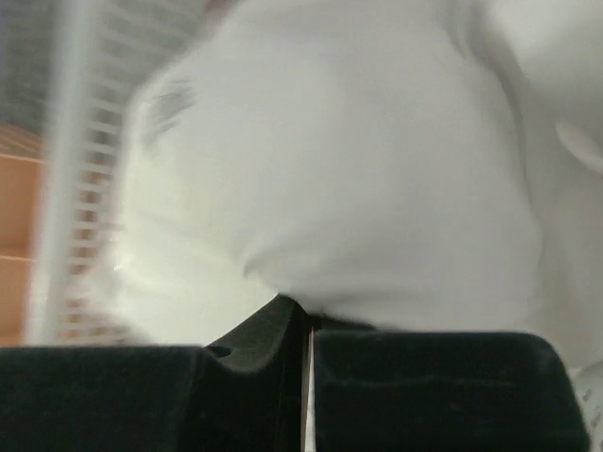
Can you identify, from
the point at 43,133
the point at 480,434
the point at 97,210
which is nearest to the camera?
the point at 480,434

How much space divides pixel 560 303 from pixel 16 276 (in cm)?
41.8

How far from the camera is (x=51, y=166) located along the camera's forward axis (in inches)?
8.04

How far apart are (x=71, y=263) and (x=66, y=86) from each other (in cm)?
8.8

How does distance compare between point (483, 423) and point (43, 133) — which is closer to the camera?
point (483, 423)

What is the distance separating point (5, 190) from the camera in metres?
0.352

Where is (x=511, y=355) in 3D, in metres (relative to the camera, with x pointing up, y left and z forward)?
(-0.010, -0.017, 0.032)

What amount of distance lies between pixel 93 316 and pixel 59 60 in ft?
1.123

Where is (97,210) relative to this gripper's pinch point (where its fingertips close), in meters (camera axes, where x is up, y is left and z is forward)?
(0.026, 0.109, 0.066)

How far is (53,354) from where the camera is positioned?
35mm

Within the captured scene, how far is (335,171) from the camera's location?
4.65 inches

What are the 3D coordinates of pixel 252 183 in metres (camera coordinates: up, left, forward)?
(0.013, 0.015, 0.127)

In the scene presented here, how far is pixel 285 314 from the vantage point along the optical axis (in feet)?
0.316

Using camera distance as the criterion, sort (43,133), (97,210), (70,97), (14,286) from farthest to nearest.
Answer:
1. (43,133)
2. (14,286)
3. (97,210)
4. (70,97)

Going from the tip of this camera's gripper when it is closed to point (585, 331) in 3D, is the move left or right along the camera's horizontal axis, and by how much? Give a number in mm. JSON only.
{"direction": "right", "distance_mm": 94}

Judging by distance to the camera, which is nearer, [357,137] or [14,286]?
[357,137]

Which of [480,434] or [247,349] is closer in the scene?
[480,434]

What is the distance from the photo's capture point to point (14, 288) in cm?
37.8

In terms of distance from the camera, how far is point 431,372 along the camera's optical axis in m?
0.031

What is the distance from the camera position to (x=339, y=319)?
9.1 centimetres

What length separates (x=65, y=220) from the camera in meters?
0.210

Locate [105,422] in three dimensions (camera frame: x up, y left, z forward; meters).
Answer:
(-0.014, 0.014, 0.031)

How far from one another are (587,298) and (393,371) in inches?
5.55

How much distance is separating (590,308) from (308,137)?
0.375ft

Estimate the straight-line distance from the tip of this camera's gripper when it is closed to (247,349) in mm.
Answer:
76

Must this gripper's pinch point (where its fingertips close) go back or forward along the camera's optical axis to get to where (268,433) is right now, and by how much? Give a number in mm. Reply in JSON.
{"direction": "back", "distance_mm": 90}

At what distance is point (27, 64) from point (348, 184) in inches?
21.63
